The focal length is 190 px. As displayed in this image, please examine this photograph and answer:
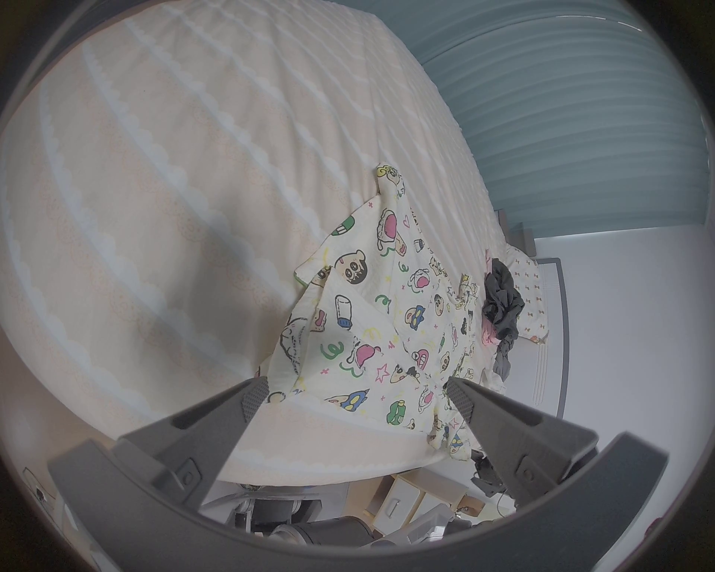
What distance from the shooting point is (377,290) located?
0.748 ft

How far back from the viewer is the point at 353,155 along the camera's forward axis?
0.246m

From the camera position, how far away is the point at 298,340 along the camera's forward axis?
15.0 centimetres

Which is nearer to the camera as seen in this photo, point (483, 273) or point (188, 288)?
point (188, 288)

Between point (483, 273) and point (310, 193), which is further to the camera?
point (483, 273)

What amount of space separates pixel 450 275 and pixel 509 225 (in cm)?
177.8

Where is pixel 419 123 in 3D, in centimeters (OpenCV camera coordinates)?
(16.7, -44.0, 41.0)

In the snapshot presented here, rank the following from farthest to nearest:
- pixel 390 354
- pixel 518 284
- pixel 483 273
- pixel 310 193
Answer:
pixel 518 284, pixel 483 273, pixel 390 354, pixel 310 193

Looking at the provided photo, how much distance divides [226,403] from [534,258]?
2096 millimetres

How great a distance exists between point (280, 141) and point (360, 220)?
134 mm

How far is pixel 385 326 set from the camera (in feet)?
0.747

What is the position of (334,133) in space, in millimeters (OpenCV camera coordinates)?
(-32, -212, 224)

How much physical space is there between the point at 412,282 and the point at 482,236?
670 mm

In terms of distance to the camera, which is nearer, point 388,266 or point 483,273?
point 388,266

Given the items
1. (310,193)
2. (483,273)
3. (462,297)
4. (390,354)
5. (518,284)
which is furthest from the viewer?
(518,284)

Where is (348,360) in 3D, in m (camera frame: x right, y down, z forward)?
(-0.008, 0.072, 0.180)

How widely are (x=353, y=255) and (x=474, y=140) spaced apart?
5.087 ft

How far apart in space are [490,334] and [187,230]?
2.847 feet

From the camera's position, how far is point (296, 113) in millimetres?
187

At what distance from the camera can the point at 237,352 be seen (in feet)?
0.468

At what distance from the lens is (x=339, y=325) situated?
184mm

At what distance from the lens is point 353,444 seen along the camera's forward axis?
0.724 ft

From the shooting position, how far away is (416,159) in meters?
0.379
